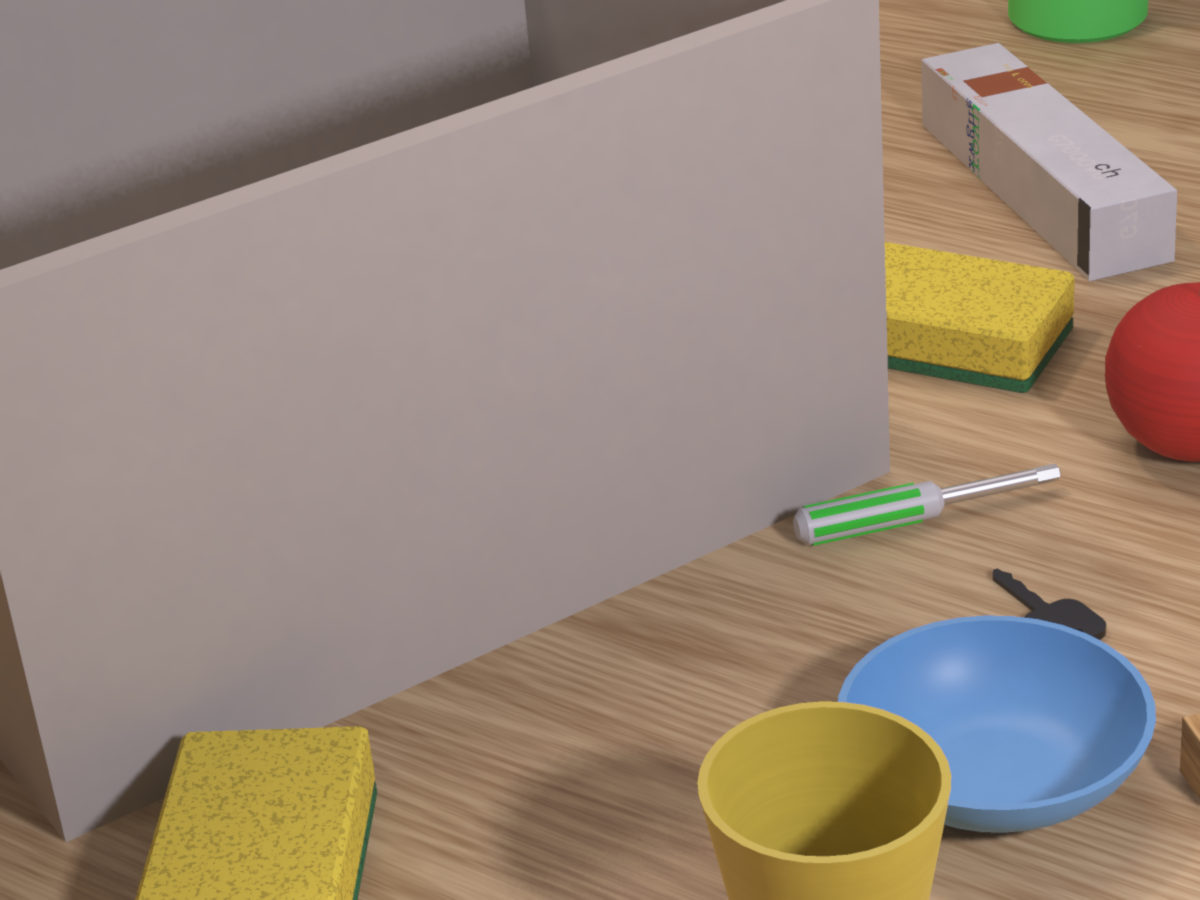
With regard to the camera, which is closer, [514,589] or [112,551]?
[112,551]

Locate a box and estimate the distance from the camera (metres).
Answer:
[1049, 162], 1.267 metres

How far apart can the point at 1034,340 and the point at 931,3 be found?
0.438 metres

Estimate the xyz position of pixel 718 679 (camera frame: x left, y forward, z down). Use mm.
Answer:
(-45, 1006, 87)

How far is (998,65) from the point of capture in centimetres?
136.6

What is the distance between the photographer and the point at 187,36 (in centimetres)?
113.0

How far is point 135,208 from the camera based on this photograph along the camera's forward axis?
3.774 feet

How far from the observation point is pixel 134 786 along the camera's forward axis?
96.1cm

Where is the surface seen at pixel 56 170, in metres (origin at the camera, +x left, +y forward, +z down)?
(0.231, 1.121, -0.119)

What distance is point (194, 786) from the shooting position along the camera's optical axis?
36.46 inches

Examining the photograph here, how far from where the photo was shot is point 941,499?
107.9 cm

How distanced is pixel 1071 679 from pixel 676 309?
20.4cm

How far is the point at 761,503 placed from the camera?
1.083 m

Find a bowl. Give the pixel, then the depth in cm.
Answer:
[1014,714], 96.5 cm

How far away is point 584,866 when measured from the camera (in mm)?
921

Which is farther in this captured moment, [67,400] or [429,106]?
[429,106]

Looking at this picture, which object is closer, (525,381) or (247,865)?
(247,865)

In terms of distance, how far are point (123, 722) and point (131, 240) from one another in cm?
18.4

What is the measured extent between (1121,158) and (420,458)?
0.453 m
